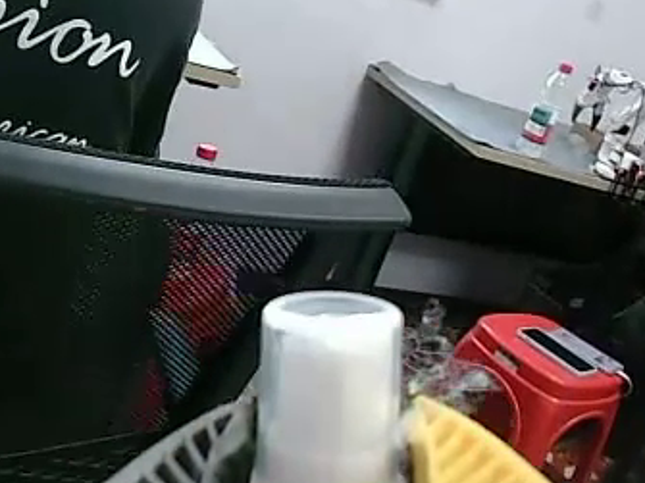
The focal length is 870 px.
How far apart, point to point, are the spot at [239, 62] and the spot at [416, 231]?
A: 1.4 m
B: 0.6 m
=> B
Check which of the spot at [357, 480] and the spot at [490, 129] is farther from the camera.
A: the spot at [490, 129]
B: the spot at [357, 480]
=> A
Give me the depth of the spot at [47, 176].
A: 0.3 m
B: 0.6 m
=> A
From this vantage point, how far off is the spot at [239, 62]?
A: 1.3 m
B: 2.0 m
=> B
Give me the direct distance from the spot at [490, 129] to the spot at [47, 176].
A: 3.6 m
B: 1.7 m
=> B
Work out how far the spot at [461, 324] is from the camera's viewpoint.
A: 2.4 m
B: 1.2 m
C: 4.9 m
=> A
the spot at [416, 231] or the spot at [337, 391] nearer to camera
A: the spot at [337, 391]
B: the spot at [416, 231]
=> A
